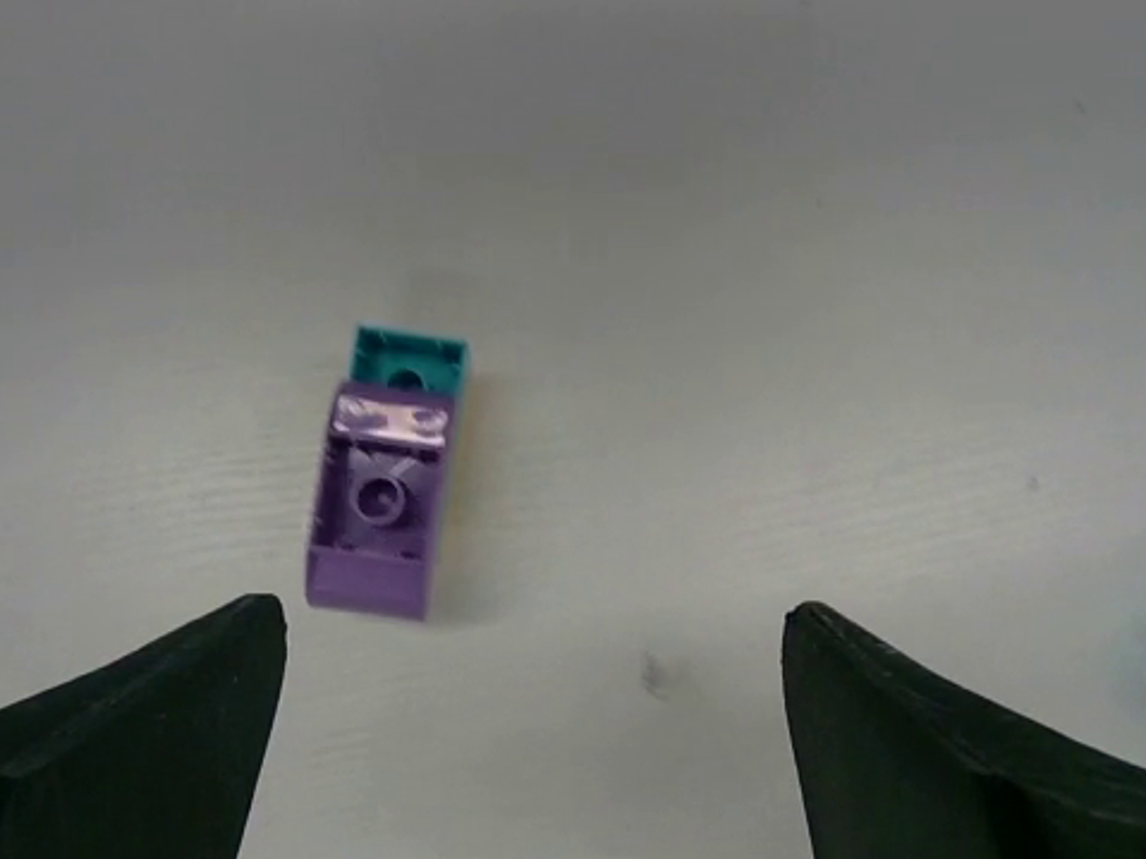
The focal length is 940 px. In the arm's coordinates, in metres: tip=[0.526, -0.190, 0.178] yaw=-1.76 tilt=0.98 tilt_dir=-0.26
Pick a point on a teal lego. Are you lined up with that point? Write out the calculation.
Teal lego: at (395, 360)
Where the gripper would land if it went straight down: (498, 608)
Error right in the picture ≈ -0.031 m
Error up in the picture ≈ 0.070 m
Picture right, in the arm's axes = (cos(yaw), sin(yaw)) = (cos(-1.76), sin(-1.76)) = (-0.188, -0.982)
Picture up, in the arm's axes = (-sin(yaw), cos(yaw)) = (0.982, -0.188)
Move = error right · picture right + error up · picture up = -0.031 · (-0.188, -0.982) + 0.070 · (0.982, -0.188) = (0.075, 0.017) m
Goal = tip + move = (0.526, -0.190) + (0.075, 0.017) = (0.601, -0.173) m
Length of the move = √(0.075² + 0.017²) = 0.077 m
Lined up (within 0.02 m)? 0.077 ≥ 0.02, so no
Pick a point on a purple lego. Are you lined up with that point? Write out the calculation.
Purple lego: at (374, 534)
Where the gripper would land if it went straight down: (498, 608)
Error right in the picture ≈ -0.034 m
Error up in the picture ≈ 0.020 m
Picture right, in the arm's axes = (cos(yaw), sin(yaw)) = (cos(-1.76), sin(-1.76)) = (-0.188, -0.982)
Picture up, in the arm's axes = (-sin(yaw), cos(yaw)) = (0.982, -0.188)
Move = error right · picture right + error up · picture up = -0.034 · (-0.188, -0.982) + 0.020 · (0.982, -0.188) = (0.026, 0.030) m
Goal = tip + move = (0.526, -0.190) + (0.026, 0.030) = (0.552, -0.160) m
Length of the move = √(0.026² + 0.030²) = 0.040 m
Lined up (within 0.02 m)? 0.040 ≥ 0.02, so no
